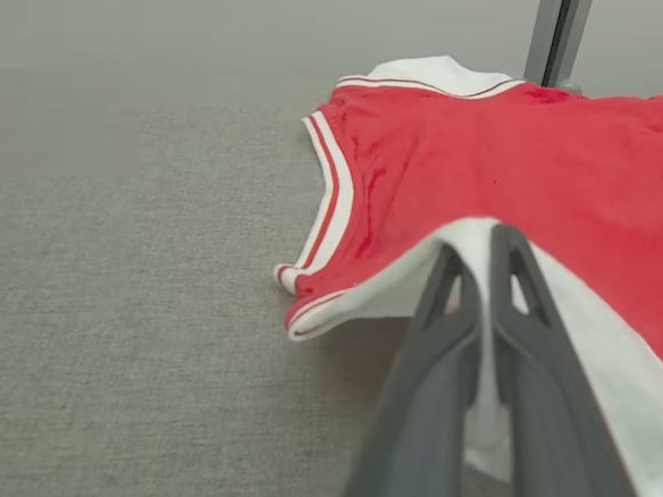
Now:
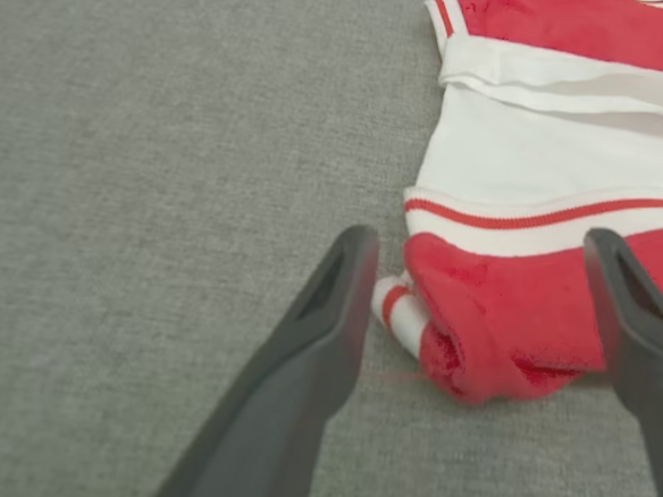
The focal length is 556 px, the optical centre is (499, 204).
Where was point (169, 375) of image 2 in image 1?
[166, 330]
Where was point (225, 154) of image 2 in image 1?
[183, 224]
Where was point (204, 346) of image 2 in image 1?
[184, 316]
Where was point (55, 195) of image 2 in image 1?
[86, 259]
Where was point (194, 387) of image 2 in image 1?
[181, 334]
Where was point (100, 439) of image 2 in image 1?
[133, 362]
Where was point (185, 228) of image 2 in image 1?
[165, 263]
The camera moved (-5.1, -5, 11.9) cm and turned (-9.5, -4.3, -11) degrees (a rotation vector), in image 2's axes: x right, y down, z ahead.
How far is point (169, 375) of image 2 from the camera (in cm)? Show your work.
Same point in image 1: (166, 330)
Lens distortion: small
Without the rotation = (166, 330) rotated by (9.5, 4.3, 11) degrees = (216, 175)
Disparity in y = 175 − 375 = -200 px
Pixels from centre = 175 − 204 = -29 px
Depth = (focal length × move down − pixels from centre × move ahead) ÷ disparity = (556 × (-5) − (-29) × 11.9) ÷ (-200) = (-2780 − (-345.1)) ÷ (-200) = -2434.9 ÷ (-200) = 12.2 cm
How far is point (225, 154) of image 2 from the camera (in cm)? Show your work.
Same point in image 1: (183, 224)
Lens distortion: small
Without the rotation = (183, 224) rotated by (9.5, 4.3, 11) degrees = (242, 77)
Disparity in y = 77 − 154 = -77 px
Pixels from centre = 77 − 204 = -127 px
Depth = (focal length × move down − pixels from centre × move ahead) ÷ disparity = (556 × (-5) − (-127) × 11.9) ÷ (-77) = (-2780 − (-1511.3)) ÷ (-77) = -1268.7 ÷ (-77) = 16.5 cm
